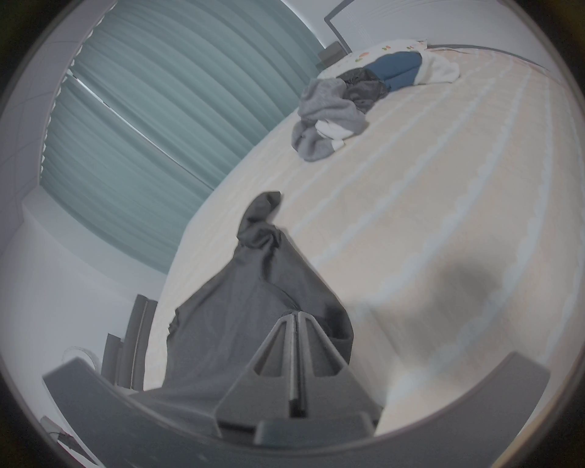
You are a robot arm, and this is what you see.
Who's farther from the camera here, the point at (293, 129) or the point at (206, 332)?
The point at (293, 129).
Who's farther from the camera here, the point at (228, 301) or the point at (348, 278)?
The point at (228, 301).
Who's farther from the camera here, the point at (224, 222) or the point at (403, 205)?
The point at (224, 222).
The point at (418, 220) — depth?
13.4 cm.
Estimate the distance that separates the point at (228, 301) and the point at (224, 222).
31.2 cm.
